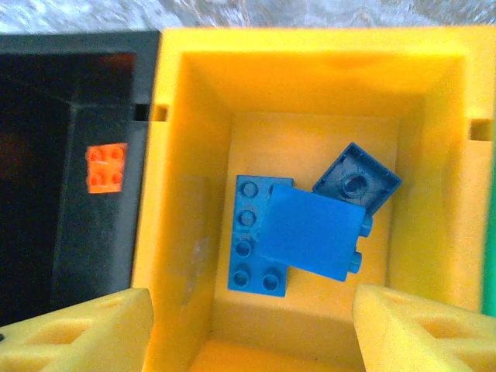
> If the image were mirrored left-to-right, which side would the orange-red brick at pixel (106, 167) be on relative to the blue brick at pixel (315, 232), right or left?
right
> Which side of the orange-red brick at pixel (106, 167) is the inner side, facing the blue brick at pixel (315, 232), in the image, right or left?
right
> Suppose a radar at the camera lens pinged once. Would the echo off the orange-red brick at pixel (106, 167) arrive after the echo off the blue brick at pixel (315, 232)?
yes
